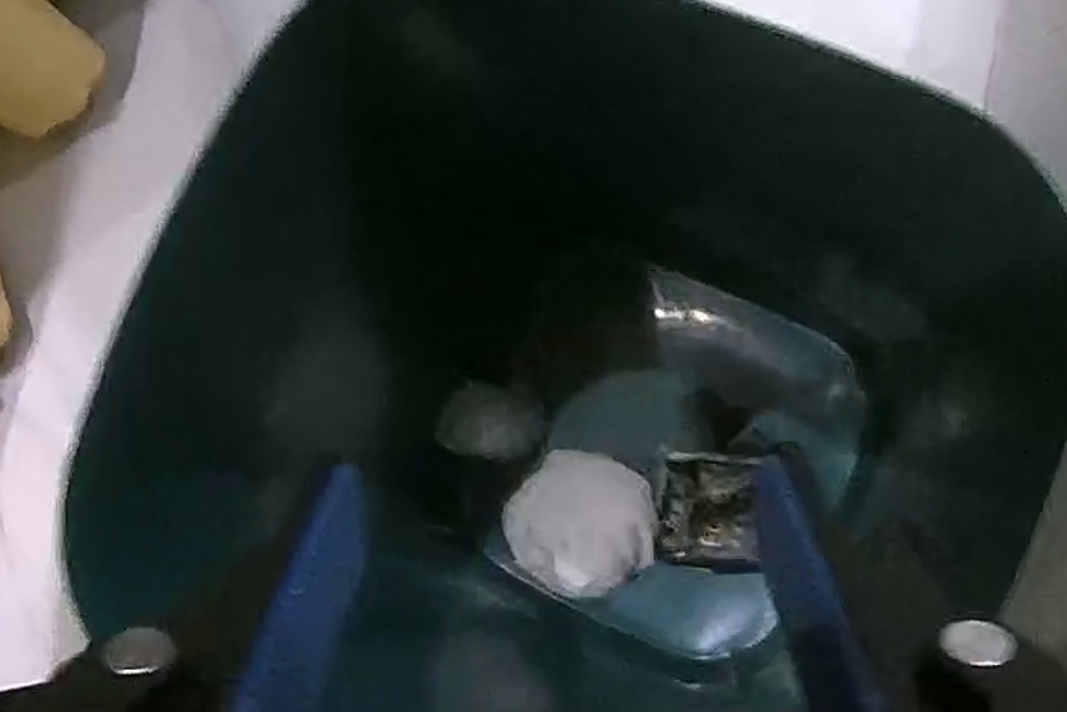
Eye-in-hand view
### how wide the white wad is? Answer in a sentence.
The white wad is approximately 7.1 cm in width.

### Can you tell me which is farther away, the white wad or the teal bin? Answer in a sentence.
Between the white wad and the teal bin, the greater distance from the camera belongs to the white wad.

